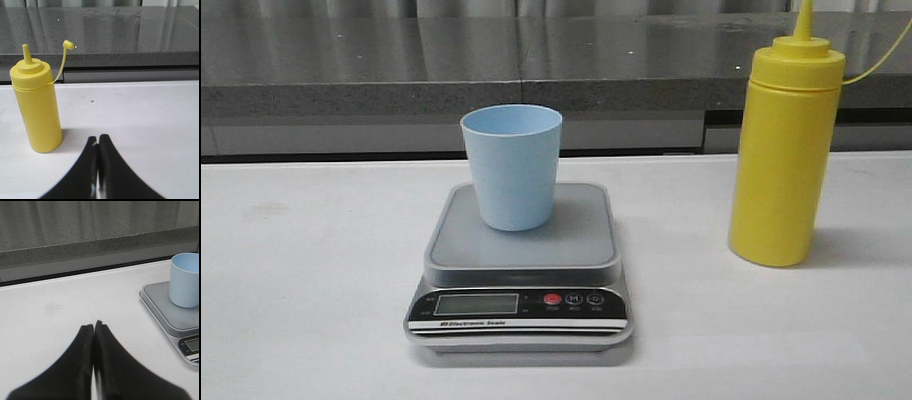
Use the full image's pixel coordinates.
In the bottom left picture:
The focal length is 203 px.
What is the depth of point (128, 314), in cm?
43.1
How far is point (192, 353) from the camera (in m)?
0.33
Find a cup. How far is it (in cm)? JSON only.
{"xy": [189, 279], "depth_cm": 34.6}
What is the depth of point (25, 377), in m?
0.32
